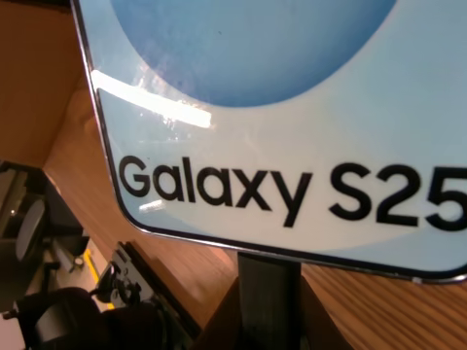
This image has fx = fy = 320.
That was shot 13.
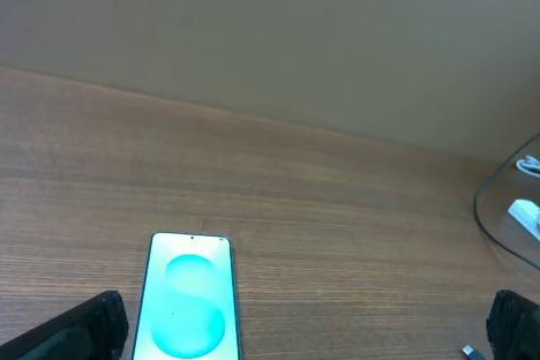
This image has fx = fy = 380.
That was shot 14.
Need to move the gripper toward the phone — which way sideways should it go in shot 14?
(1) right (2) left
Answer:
2
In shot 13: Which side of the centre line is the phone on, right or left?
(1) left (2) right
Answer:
2
